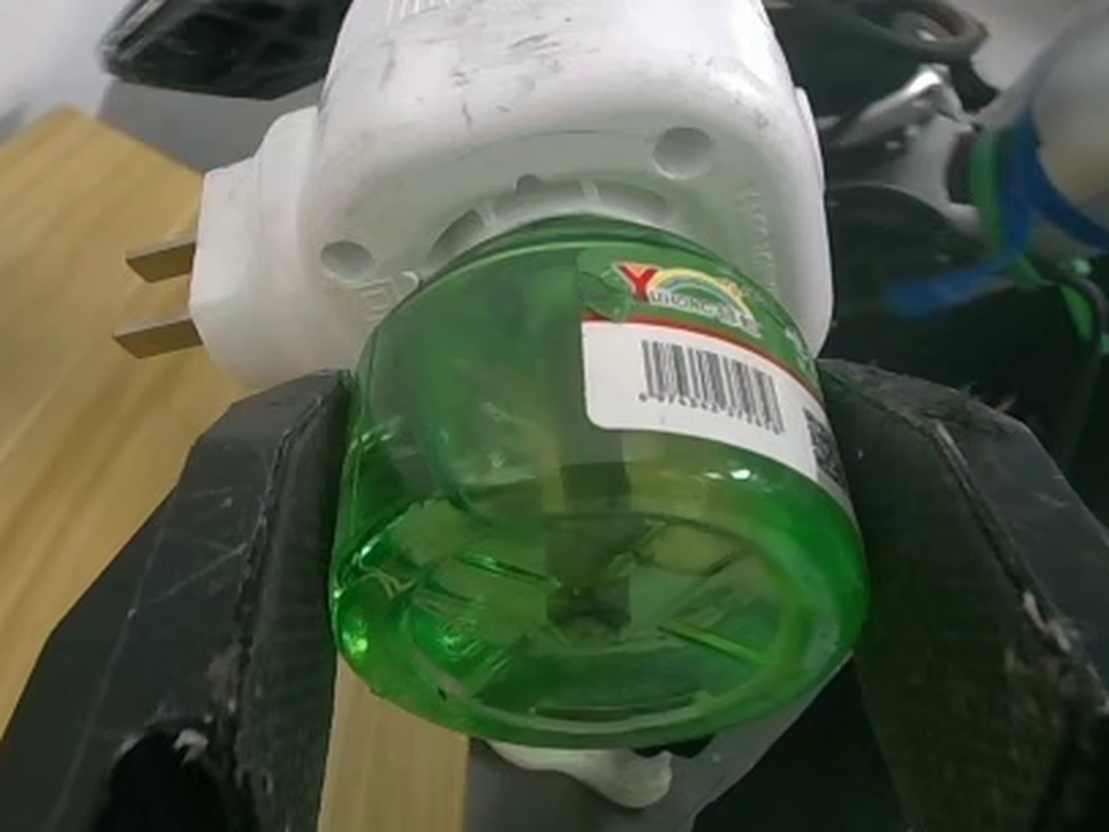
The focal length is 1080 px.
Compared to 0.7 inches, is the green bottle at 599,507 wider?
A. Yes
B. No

A

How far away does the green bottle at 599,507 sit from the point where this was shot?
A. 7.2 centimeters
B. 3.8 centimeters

A

